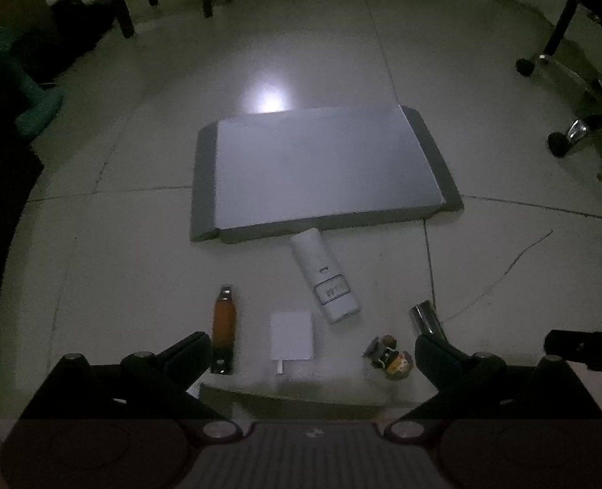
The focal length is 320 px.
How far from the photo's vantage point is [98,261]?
1.493 ft

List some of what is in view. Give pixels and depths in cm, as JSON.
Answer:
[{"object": "white charger block", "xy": [293, 336], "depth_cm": 38.2}, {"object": "white remote", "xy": [326, 281], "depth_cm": 41.8}, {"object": "shiny metal bar", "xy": [426, 319], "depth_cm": 38.6}, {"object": "flat grey-white box", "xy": [317, 174], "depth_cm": 49.0}]

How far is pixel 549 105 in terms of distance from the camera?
25.35 inches

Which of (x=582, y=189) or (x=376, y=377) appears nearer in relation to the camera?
(x=376, y=377)

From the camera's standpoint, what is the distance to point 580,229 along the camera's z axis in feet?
1.52

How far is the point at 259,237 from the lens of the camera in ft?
1.51

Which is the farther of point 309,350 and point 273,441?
point 309,350

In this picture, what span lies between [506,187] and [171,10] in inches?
50.31

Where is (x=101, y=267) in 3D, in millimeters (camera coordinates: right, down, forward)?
(-329, 35, 450)

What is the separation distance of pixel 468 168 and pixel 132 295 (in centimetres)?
61.0

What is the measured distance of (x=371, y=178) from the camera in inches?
19.10

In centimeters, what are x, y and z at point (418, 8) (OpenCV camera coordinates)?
(41.5, -87.6, 88.0)

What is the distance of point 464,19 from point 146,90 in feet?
3.69

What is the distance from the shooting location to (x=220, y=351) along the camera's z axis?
37.8 cm

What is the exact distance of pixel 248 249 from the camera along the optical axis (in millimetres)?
455

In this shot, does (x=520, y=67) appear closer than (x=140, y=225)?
No

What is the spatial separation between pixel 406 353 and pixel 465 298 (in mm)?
130

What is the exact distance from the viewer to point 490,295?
0.41 m
